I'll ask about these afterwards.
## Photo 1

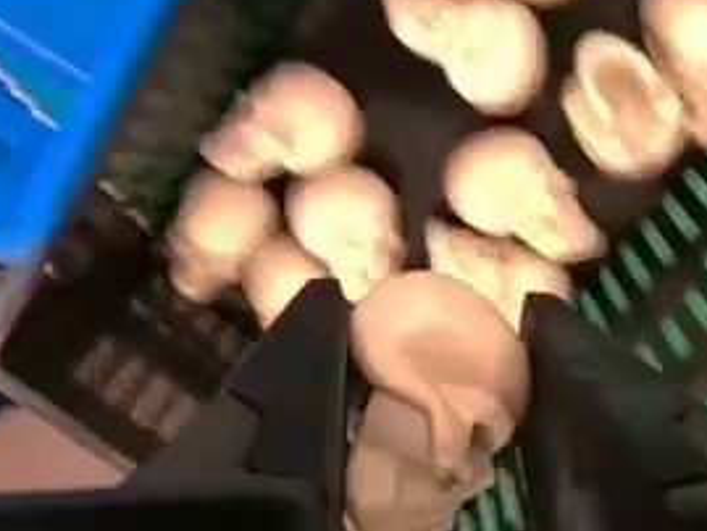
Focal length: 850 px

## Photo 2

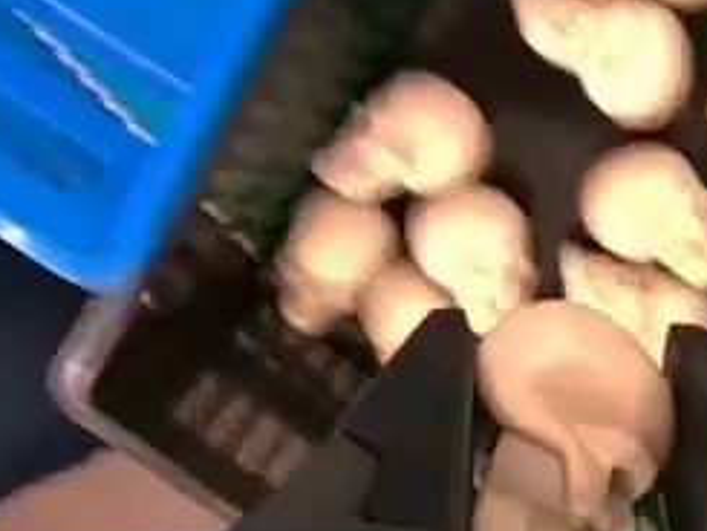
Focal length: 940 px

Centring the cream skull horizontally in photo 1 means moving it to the left.
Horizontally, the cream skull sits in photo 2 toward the right.
